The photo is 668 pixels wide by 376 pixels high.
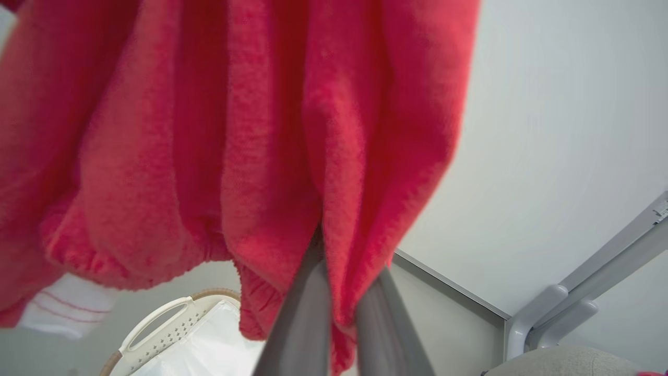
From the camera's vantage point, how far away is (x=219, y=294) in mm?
460

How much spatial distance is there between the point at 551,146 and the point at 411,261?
439 millimetres

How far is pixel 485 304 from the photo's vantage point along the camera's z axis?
67.5 cm

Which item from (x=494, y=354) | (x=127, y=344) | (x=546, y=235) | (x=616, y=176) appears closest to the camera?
(x=127, y=344)

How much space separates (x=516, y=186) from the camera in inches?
20.83

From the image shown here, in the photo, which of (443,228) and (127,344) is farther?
(443,228)

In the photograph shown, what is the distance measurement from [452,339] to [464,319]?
8.1 cm

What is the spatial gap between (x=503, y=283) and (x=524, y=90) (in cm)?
45.5

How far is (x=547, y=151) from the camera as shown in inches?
18.85

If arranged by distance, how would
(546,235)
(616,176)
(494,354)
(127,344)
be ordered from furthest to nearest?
1. (494,354)
2. (546,235)
3. (616,176)
4. (127,344)

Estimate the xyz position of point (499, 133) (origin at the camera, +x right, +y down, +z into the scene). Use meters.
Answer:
(0.333, -0.106, 0.507)

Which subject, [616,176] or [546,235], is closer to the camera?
[616,176]

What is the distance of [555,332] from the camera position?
591 mm

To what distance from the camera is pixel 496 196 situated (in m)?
0.556

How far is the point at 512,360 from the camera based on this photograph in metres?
0.426

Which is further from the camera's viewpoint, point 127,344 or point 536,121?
point 536,121

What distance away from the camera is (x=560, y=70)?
1.383 ft

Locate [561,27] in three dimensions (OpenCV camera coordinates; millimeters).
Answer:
(372, -261, 398)

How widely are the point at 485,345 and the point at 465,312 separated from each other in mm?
90

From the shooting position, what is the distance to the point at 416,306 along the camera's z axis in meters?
0.697

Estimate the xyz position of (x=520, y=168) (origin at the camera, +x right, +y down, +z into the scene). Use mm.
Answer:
(380, -36, 513)

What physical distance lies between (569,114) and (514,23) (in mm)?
186

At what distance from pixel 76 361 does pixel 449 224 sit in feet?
2.716
